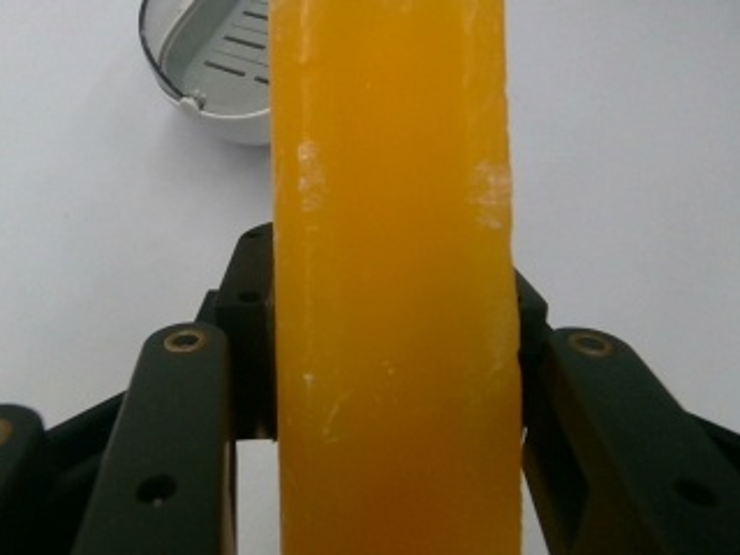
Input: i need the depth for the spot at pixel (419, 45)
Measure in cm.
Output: roughly 7.4 centimetres
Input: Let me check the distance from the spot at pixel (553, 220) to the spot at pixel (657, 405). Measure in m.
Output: roughly 0.193 metres
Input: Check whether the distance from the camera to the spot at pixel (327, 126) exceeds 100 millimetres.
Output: no
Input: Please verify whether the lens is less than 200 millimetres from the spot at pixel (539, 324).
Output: yes
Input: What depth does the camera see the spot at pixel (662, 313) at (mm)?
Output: roughly 239 millimetres
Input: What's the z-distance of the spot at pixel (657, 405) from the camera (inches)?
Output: roughly 2.6 inches
